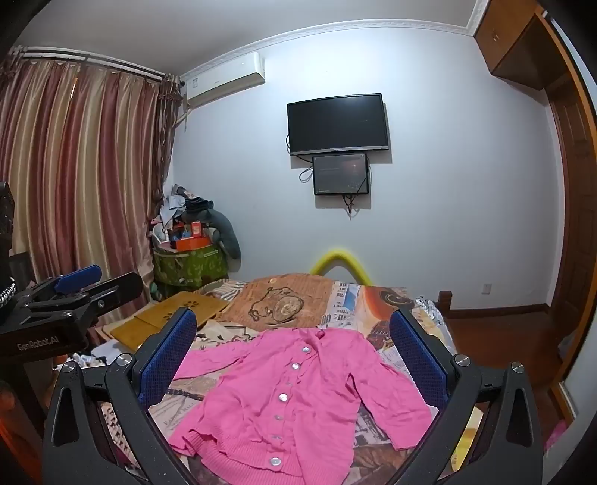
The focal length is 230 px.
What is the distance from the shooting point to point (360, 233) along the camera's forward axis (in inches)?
64.59

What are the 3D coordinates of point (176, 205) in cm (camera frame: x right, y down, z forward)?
(-107.5, -39.0, 194.4)

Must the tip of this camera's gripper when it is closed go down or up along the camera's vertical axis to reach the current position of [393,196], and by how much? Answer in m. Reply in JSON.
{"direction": "up", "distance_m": 0.400}

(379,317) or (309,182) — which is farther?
(309,182)

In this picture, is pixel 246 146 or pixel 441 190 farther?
pixel 246 146

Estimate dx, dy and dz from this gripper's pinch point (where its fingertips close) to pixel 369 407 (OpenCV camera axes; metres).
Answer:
(0.147, 0.266, 0.213)

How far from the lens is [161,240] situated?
1822mm

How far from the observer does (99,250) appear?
4.306 ft

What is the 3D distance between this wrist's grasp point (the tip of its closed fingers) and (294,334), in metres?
0.56

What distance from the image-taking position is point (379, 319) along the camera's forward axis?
733 mm

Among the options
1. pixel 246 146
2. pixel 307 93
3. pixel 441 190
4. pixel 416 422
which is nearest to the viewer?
pixel 416 422

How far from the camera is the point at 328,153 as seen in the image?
5.100 ft

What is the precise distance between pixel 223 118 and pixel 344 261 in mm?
1669

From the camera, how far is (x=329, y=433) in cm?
28.3

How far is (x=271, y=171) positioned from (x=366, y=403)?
5.665 feet

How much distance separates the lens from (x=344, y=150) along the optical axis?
1486 mm

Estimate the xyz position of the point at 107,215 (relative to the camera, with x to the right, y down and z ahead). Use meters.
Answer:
(-1.464, -0.253, 1.396)

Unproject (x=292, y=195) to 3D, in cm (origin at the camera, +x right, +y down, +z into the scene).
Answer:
(0.9, -40.6, 176.7)

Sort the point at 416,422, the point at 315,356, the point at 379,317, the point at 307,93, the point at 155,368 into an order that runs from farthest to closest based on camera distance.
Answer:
the point at 307,93, the point at 379,317, the point at 315,356, the point at 416,422, the point at 155,368

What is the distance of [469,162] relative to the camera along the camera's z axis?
1.23 metres

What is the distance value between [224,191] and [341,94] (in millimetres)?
1292

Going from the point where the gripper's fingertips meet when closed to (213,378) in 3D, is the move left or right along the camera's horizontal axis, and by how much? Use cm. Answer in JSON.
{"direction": "left", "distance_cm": 18.1}

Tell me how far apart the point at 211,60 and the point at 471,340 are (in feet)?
11.00

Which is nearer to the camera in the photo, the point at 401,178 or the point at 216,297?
the point at 216,297

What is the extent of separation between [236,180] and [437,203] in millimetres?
1636

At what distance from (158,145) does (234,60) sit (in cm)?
110.3

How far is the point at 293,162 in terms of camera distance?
1711 mm
